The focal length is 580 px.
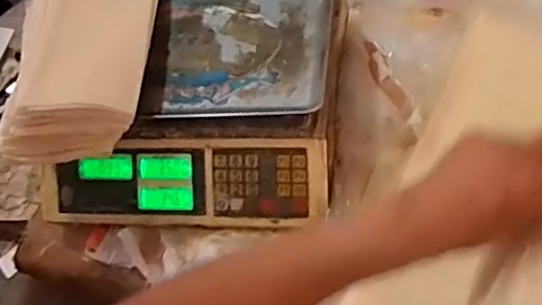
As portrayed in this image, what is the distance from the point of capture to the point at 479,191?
340 mm

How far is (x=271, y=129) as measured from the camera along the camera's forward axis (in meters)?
0.64

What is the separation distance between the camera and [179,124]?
26.07 inches

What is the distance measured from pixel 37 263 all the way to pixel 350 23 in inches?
19.54

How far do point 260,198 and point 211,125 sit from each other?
0.10 meters

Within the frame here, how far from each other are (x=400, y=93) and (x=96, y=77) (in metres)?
0.36

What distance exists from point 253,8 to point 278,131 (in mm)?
187

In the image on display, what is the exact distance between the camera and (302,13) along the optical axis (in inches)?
27.62

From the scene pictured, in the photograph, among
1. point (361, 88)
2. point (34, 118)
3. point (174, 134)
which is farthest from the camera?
point (361, 88)

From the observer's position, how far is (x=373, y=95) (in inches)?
28.43

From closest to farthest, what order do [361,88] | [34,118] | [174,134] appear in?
[34,118], [174,134], [361,88]

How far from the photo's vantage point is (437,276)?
1.702 ft

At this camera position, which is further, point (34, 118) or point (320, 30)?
point (320, 30)

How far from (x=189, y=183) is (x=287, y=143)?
12.3 centimetres

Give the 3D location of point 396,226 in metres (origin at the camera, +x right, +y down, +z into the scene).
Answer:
(0.080, 0.047, 0.362)

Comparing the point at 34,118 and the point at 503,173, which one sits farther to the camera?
the point at 34,118

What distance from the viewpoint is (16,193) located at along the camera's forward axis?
798 mm

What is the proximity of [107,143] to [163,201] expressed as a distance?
3.88 inches

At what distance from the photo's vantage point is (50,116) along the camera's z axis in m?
0.60

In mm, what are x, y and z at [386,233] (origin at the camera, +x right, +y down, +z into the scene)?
(73, 52, 365)

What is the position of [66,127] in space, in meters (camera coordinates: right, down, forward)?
(-0.201, -0.026, 0.606)

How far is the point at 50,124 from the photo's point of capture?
0.61 m

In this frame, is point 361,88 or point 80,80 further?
point 361,88
